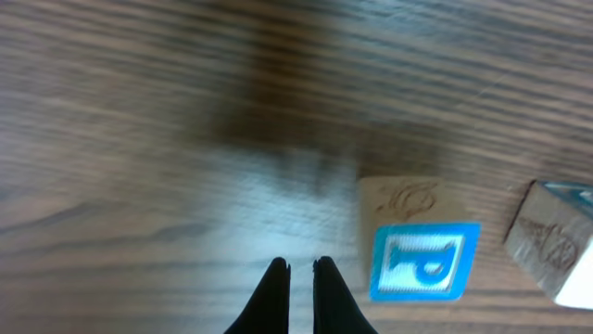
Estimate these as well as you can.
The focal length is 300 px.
Prompt: The surface at x=370, y=61 — depth? [mm]
Response: approx. 94 mm

Prompt: The surface at x=25, y=57 — depth? [mm]
Response: approx. 96 mm

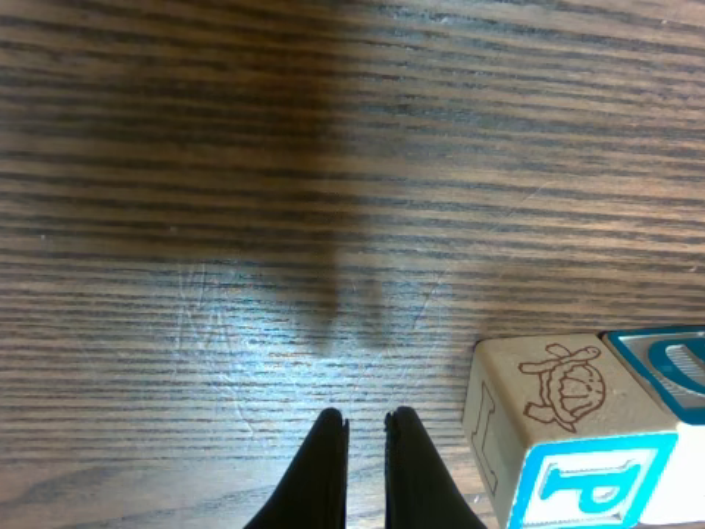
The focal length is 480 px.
Prompt: The surface at x=622, y=115 — depth? [mm]
Response: approx. 87 mm

Prompt: The surface at x=551, y=90 — depth? [mm]
Response: approx. 84 mm

